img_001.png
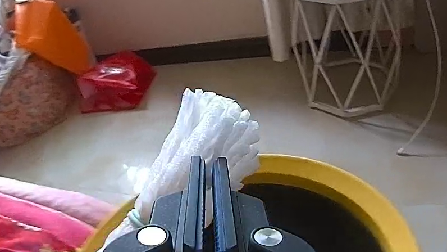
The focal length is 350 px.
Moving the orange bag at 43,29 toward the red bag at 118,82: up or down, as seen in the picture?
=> down
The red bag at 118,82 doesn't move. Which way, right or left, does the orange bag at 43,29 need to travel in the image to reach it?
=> right
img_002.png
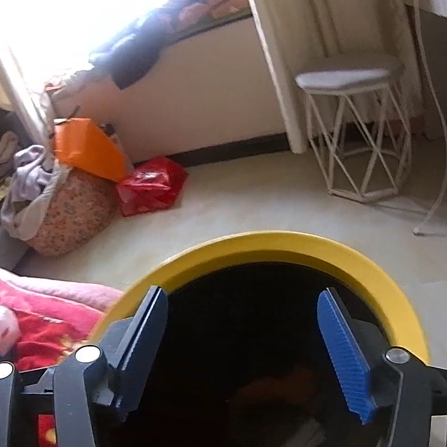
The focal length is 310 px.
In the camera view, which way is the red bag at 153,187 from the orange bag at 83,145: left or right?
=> right
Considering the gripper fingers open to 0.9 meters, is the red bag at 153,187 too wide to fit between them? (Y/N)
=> N
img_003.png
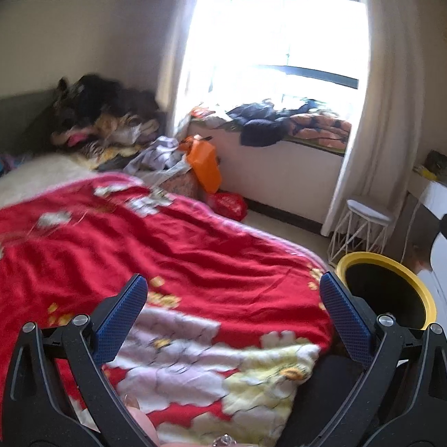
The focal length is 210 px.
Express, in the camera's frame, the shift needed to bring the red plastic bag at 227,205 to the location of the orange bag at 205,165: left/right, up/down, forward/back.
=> 0.167 meters to the left, 0.296 meters up and 0.050 meters back
